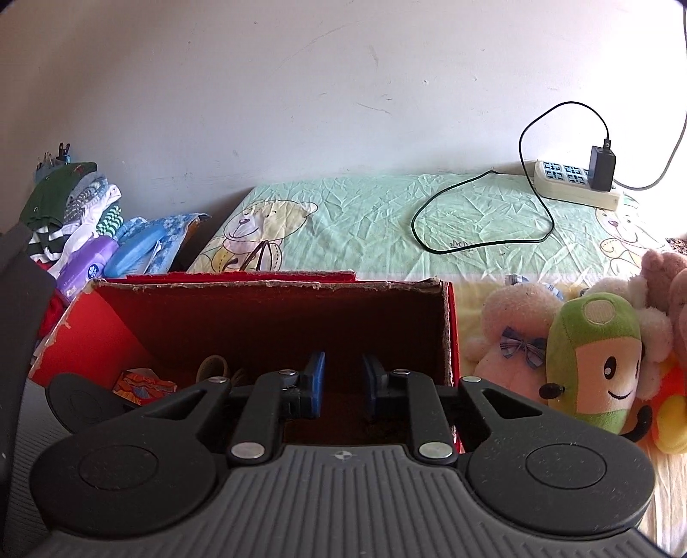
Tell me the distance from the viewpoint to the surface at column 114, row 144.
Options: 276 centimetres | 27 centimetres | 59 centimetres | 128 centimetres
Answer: 59 centimetres
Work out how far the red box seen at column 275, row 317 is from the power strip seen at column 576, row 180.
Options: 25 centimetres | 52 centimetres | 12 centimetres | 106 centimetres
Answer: 52 centimetres
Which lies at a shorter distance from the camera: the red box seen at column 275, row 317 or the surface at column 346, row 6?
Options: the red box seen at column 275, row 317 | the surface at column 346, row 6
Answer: the red box seen at column 275, row 317
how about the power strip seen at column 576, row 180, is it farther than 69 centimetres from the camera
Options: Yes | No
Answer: No
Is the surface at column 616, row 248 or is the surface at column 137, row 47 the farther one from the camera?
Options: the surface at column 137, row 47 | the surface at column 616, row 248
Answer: the surface at column 137, row 47
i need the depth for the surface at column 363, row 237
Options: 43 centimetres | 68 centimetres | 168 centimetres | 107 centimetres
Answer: 43 centimetres
